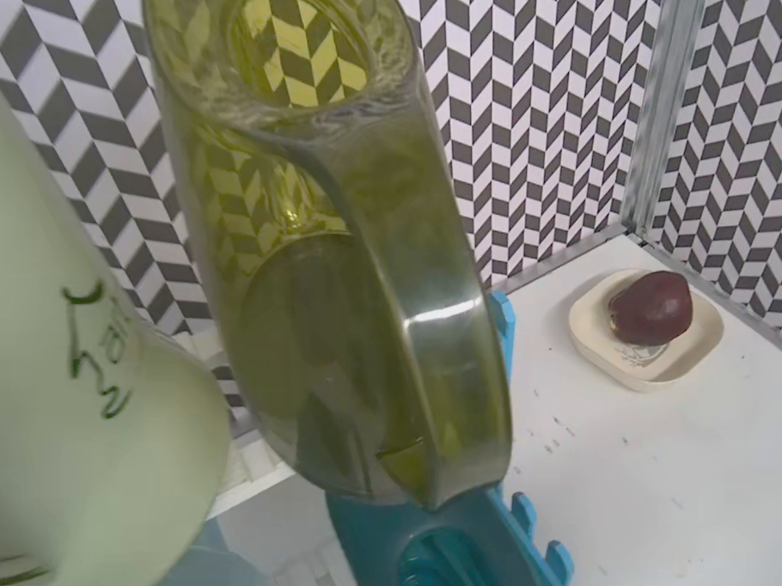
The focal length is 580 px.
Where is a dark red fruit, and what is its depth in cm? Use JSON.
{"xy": [651, 311], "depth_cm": 61.0}
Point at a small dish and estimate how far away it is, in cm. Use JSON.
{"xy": [628, 364], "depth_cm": 62.4}
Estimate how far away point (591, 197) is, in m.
0.77
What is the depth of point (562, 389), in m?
0.61
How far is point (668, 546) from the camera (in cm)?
50.4
